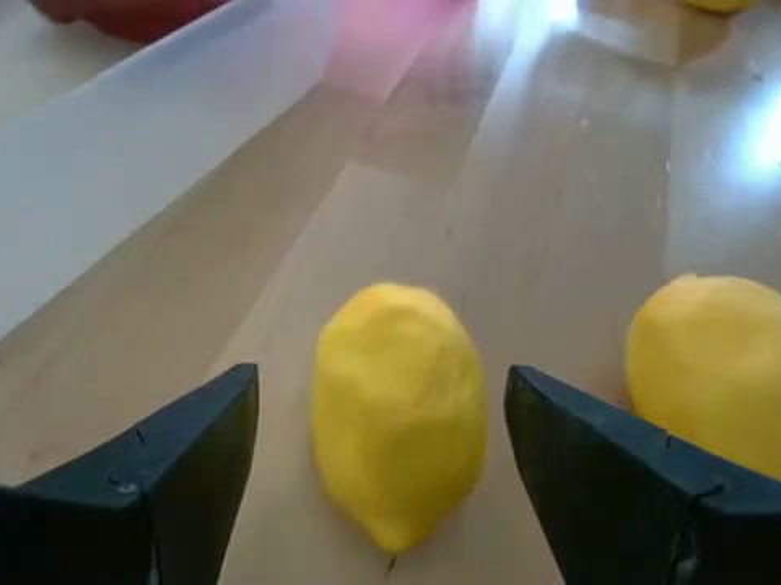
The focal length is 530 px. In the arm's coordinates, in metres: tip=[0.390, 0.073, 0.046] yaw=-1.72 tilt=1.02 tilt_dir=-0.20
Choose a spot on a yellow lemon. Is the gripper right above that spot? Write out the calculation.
Yellow lemon: pixel (397, 405)
Spot straight below the gripper: (375, 423)
Offset right in the picture ≈ 0.004 m
Offset up in the picture ≈ 0.004 m
Picture right, in the arm's axes = (cos(yaw), sin(yaw)) = (cos(-1.72), sin(-1.72)) = (-0.149, -0.989)
Picture up, in the arm's axes = (-sin(yaw), cos(yaw)) = (0.989, -0.149)
Move = offset right × picture right + offset up × picture up = 0.004 × (-0.149, -0.989) + 0.004 × (0.989, -0.149) = (0.003, -0.005) m
New position = tip + move = (0.390, 0.073) + (0.003, -0.005) = (0.393, 0.068) m
Length of the move = √(0.003² + (-0.005)²) = 0.006 m
Lined up (within 0.02 m)? 0.006 < 0.02, so yes
